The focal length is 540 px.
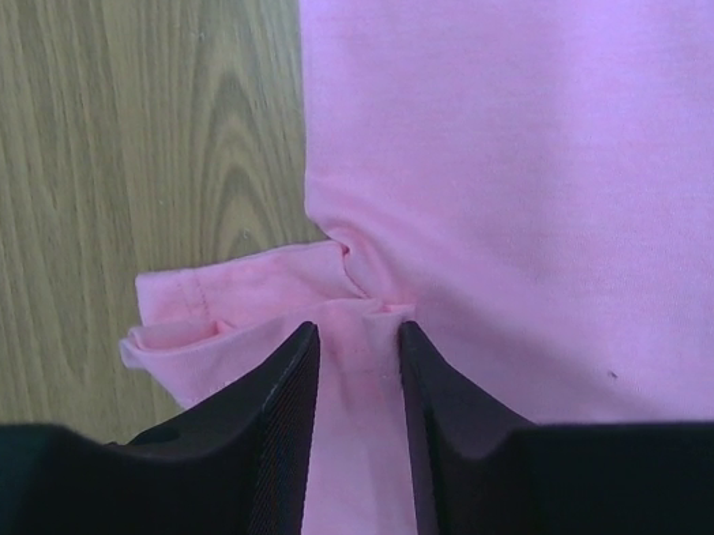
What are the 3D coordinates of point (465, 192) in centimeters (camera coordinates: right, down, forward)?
(3.1, -2.2, 15.4)

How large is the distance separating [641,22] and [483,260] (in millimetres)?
74

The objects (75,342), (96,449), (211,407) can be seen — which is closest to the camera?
(96,449)

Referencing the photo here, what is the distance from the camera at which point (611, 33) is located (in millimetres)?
135

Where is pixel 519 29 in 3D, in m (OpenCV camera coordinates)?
(0.044, -0.064, 0.142)

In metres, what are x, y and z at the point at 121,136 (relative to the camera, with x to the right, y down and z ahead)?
(-0.079, -0.044, 0.183)

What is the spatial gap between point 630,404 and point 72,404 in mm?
195

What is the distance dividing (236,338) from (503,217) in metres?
0.090

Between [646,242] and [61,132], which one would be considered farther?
[61,132]

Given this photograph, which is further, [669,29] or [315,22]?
[315,22]

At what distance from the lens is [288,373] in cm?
10.6

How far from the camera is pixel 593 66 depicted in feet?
0.452

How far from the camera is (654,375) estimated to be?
146 mm

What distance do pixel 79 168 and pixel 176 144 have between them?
39mm

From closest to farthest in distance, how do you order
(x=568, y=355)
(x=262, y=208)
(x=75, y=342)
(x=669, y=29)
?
1. (x=669, y=29)
2. (x=568, y=355)
3. (x=262, y=208)
4. (x=75, y=342)

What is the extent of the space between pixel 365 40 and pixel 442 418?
11.6 cm

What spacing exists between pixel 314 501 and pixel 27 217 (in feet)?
0.474

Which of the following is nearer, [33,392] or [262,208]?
[262,208]

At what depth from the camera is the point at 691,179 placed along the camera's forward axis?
13.5 centimetres

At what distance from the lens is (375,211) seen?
16.1 centimetres

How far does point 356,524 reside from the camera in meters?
0.178

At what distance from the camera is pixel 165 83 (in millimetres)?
176

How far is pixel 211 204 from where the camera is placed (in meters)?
0.178
